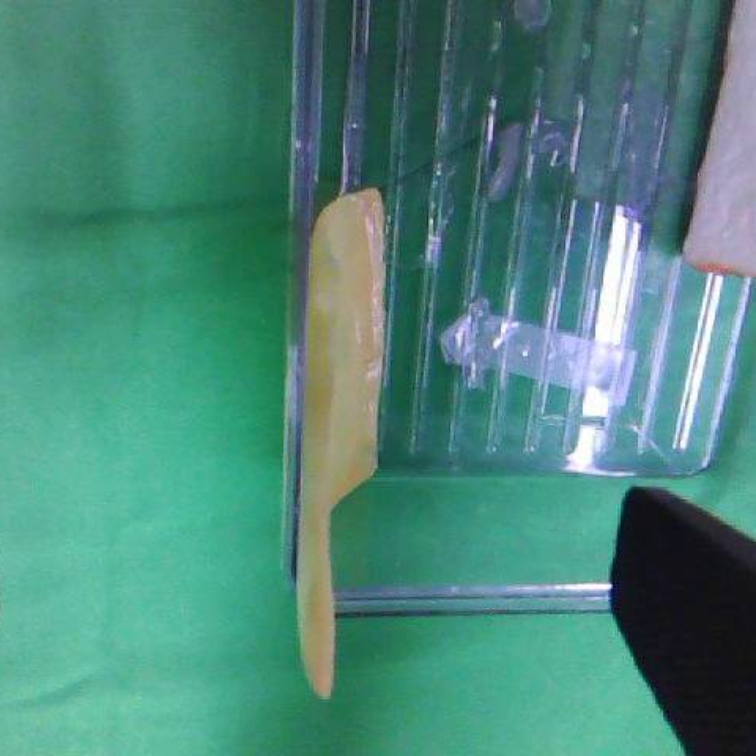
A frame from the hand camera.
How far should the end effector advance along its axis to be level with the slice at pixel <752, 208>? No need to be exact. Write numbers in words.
Eight centimetres.
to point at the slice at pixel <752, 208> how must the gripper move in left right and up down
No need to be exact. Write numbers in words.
Right by ten centimetres / up by four centimetres.
